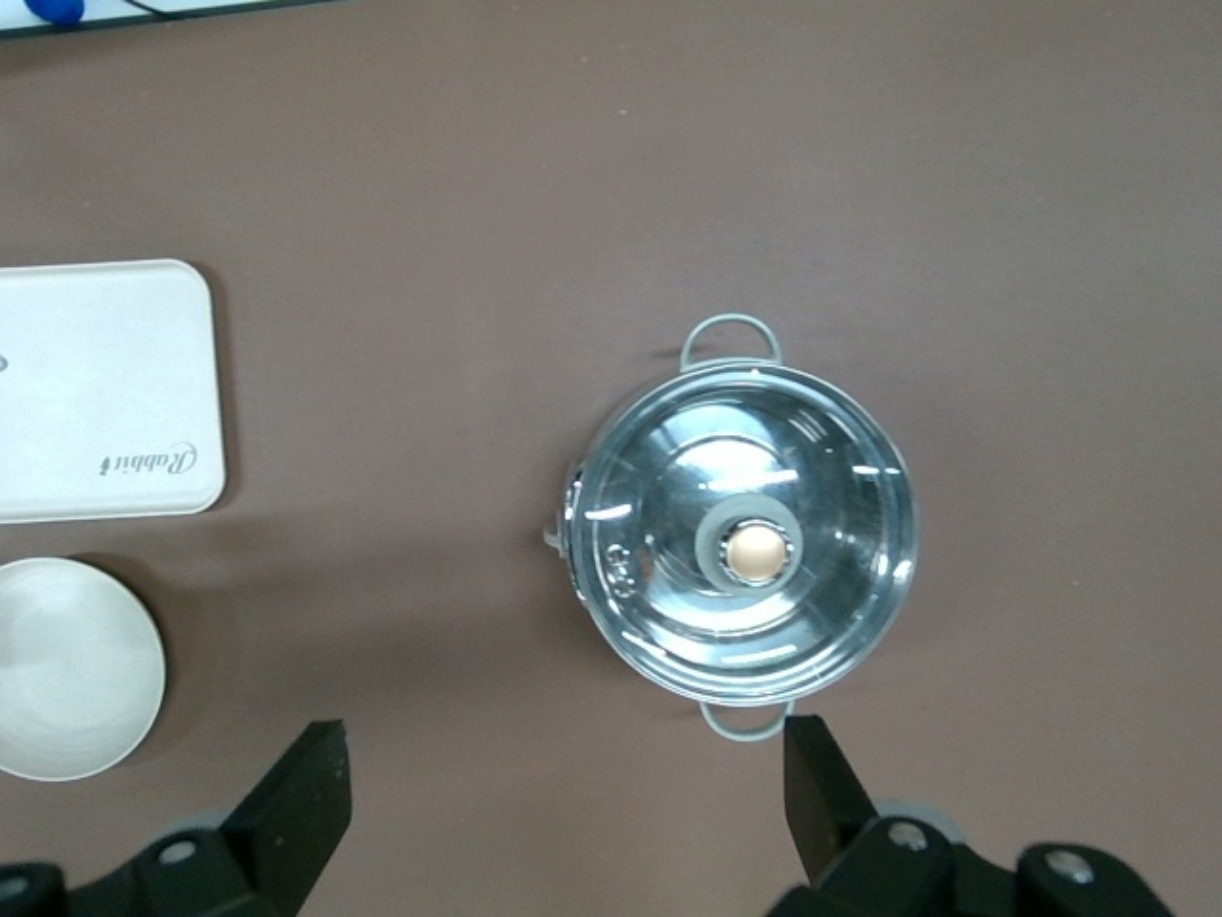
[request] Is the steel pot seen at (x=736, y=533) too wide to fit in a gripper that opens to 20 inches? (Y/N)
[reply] N.
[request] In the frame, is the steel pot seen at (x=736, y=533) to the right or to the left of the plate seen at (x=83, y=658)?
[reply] Right.
